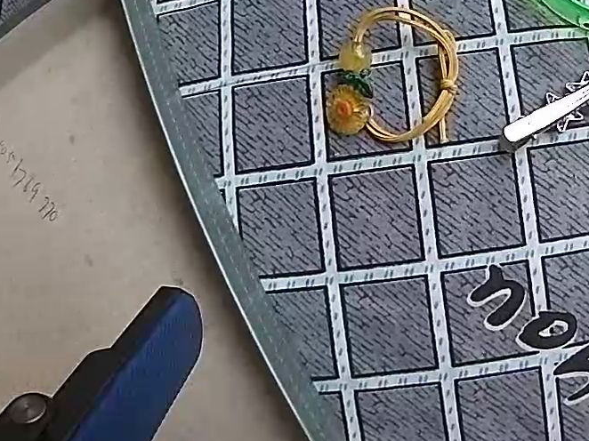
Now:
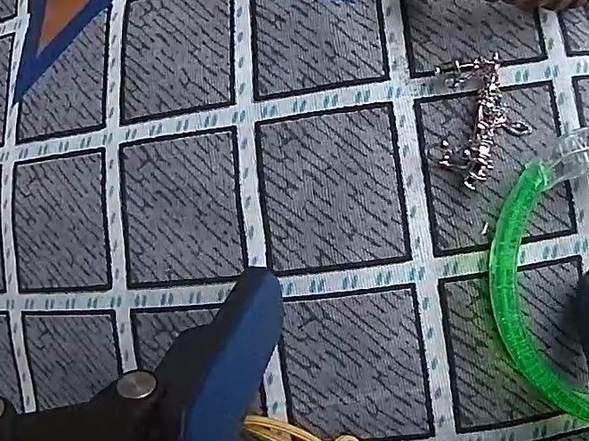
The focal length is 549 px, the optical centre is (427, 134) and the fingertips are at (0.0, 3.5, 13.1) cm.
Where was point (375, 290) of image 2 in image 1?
out of view
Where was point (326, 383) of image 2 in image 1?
[434, 6]
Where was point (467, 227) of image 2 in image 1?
out of view
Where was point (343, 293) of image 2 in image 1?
out of view
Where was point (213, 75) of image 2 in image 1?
out of view
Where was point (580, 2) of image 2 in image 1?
out of view
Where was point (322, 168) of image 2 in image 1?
out of view
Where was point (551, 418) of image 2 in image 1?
[560, 28]
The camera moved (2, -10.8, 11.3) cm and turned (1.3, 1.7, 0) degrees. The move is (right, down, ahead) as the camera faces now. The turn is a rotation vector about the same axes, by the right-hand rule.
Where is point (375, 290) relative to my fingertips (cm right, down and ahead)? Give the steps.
Same point in image 1: out of view, so can't triangulate
Depth: about 12.3 cm
Right of the camera = (x - centre x) * depth / focal length = (375 - 427) * 12.3 / 549 = -1.2 cm
Down from the camera = (y - centre y) * depth / focal length = (290 - 134) * 12.3 / 549 = 3.5 cm
From the fingertips = (right, down, depth) - fingertips = (-1.2, 3.5, 12.3) - (0.0, 3.5, 13.1) = (-1.2, 0.0, -0.8) cm
Between the fingers? yes
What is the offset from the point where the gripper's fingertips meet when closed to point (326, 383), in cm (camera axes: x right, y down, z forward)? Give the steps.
Same point in image 1: (434, 6)
Lens distortion: large, but it has little effect on this depth
Without the rotation = (434, 6) rotated by (-1.3, -1.7, 0) degrees = (418, 19)
Shift in y = 19 - 383 = -364 px
Pixels from centre = 19 - 134 = -115 px
Depth = (focal length * move down - pixels from centre * move ahead) / shift = (549 * (-10.8) - (-115) * 11.3) / (-364) = (-5929.2 - (-1299.5)) / (-364) = -4629.7 / (-364) = 12.7 cm
Right of the camera: about -2.5 cm
Down from the camera: about 6.3 cm
From the fingertips = (right, down, depth) - fingertips = (-2.5, 6.3, 12.7) - (0.0, 3.5, 13.1) = (-2.5, 2.8, -0.4) cm
Between the fingers? no
